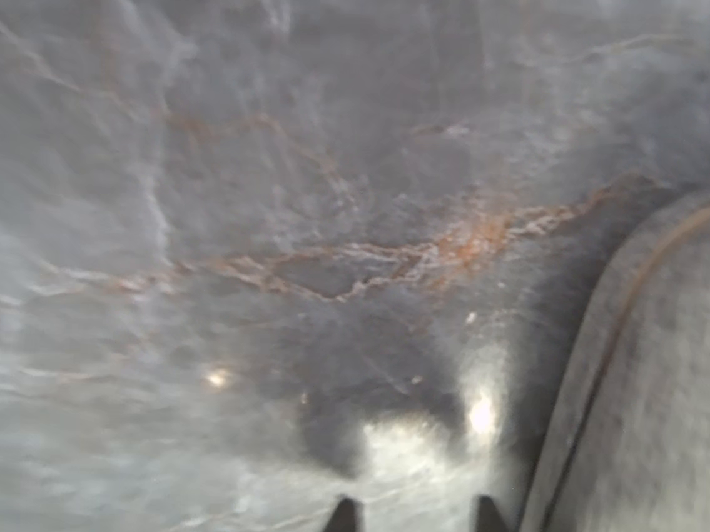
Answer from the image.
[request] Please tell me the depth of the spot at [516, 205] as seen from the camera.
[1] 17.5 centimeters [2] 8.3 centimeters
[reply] [2]
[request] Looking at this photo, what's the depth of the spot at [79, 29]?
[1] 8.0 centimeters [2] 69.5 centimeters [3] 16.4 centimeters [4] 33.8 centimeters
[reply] [1]
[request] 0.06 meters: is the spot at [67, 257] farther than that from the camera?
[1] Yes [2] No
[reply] [1]
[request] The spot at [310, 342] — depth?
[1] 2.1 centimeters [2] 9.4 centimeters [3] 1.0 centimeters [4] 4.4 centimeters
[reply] [2]
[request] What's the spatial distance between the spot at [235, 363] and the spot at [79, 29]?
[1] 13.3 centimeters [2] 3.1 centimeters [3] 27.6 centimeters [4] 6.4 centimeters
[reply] [4]
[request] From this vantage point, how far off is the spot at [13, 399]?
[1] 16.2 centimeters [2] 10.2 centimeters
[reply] [2]
